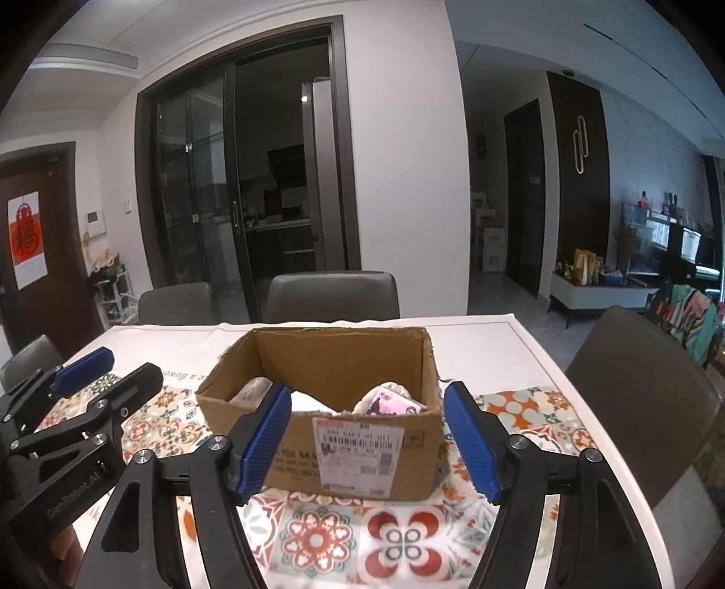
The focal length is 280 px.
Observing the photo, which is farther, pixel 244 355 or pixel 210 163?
pixel 210 163

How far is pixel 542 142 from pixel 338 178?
210.1 centimetres

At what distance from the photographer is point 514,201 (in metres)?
2.826

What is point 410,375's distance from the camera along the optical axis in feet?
1.150

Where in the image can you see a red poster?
(28, 238)

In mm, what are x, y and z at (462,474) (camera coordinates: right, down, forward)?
(117, 198, 286)

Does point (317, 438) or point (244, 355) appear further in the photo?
point (244, 355)

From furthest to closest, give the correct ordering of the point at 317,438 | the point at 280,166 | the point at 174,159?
the point at 280,166 → the point at 174,159 → the point at 317,438

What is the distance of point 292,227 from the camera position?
3286 millimetres

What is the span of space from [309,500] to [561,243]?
261.3 centimetres

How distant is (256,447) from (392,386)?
0.781 feet

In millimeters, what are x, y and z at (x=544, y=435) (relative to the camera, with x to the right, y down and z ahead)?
(253, 175, 311)

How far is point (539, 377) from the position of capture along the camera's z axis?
430 mm

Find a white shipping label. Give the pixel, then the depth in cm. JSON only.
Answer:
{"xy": [358, 456], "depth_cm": 22.5}

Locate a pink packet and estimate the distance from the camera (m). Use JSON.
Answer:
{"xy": [394, 404], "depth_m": 0.273}

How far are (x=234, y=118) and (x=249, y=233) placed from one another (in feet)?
7.247

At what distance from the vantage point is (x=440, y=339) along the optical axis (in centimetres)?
59.0

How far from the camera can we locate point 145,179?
134.8 cm

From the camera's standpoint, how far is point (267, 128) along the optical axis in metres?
2.903

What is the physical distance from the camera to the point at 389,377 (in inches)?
13.96
